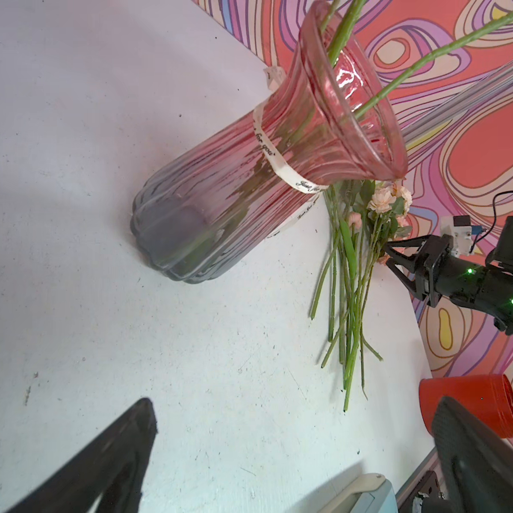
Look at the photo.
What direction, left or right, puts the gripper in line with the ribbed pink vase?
left

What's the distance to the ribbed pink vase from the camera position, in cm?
about 20.3 cm

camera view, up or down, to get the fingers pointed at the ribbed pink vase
up

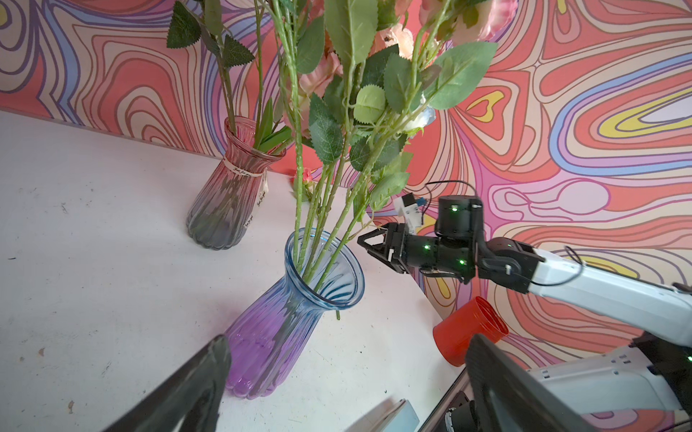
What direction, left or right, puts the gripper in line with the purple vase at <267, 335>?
left

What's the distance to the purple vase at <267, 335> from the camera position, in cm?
about 28.1 cm

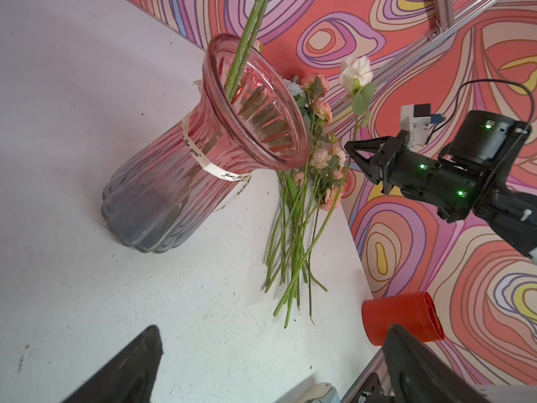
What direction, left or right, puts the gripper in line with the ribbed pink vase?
left

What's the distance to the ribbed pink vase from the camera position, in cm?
about 20.4 cm

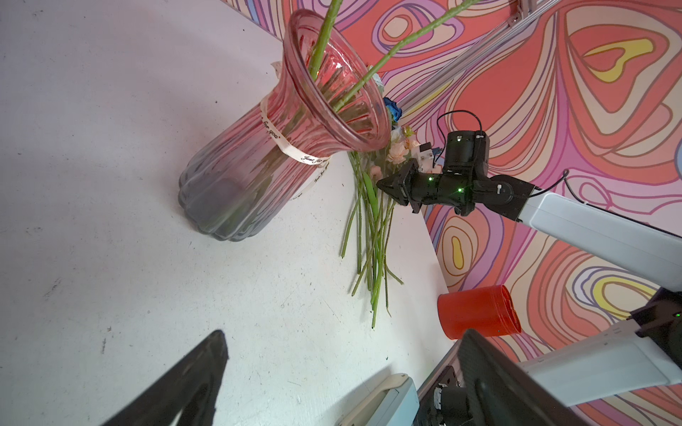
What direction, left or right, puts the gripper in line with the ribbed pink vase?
left

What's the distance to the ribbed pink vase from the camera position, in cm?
about 20.5 cm

